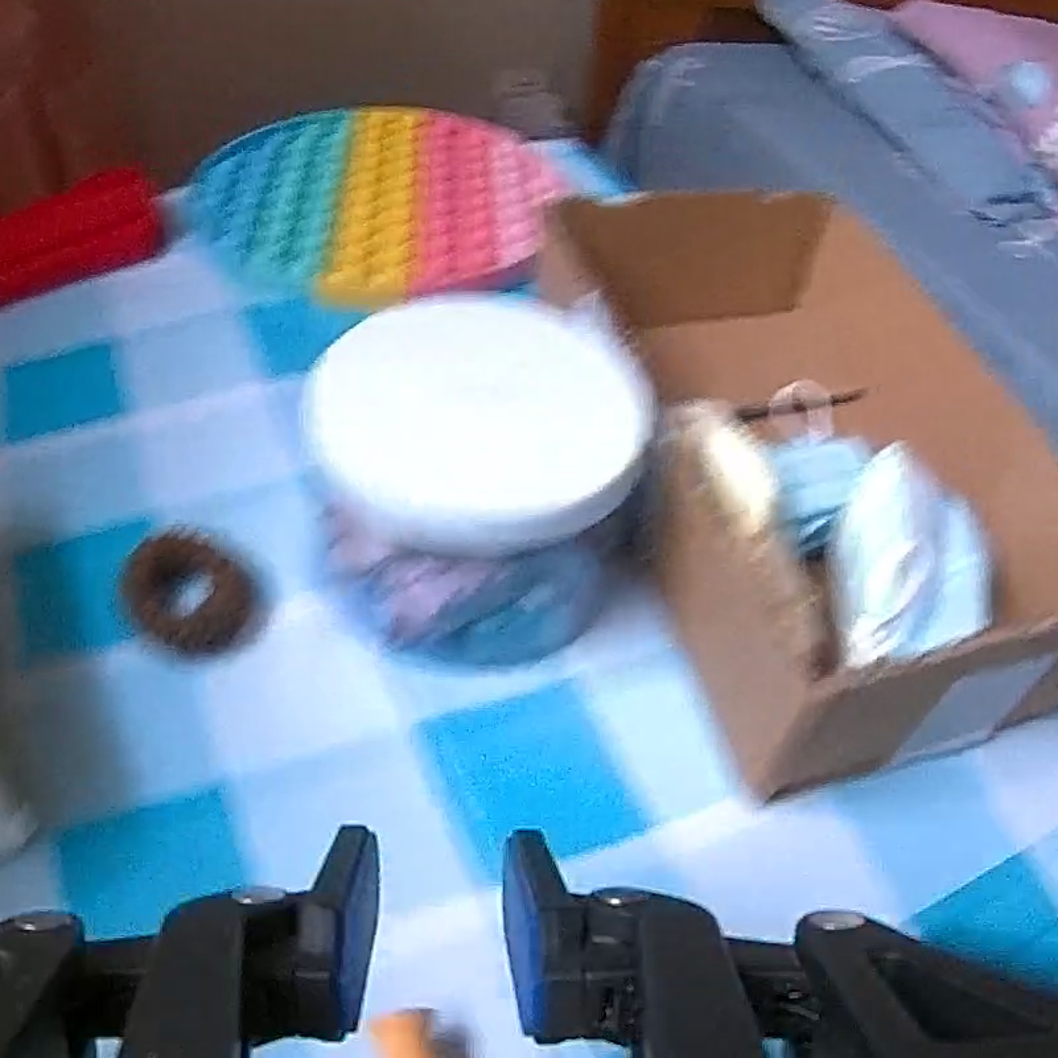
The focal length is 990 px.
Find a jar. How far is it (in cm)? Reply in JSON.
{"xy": [480, 436], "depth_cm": 26.8}
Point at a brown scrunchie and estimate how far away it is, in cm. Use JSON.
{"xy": [172, 562], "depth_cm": 30.9}
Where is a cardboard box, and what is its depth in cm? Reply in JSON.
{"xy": [736, 300], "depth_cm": 41.1}
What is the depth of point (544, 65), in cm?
117.7
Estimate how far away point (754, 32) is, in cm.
101.5
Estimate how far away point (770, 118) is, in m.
0.885
